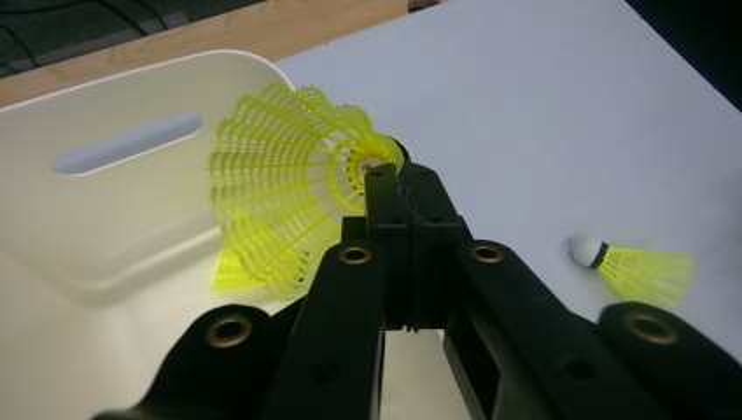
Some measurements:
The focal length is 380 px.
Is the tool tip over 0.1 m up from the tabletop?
yes
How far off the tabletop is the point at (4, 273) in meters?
0.078 m
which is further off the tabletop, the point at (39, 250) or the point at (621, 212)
the point at (39, 250)
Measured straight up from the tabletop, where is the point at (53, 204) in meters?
0.078 m
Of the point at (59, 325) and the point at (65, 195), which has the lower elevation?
the point at (59, 325)
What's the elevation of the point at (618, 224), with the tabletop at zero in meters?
0.000 m
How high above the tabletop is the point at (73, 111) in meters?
0.136 m
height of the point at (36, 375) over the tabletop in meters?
0.018 m
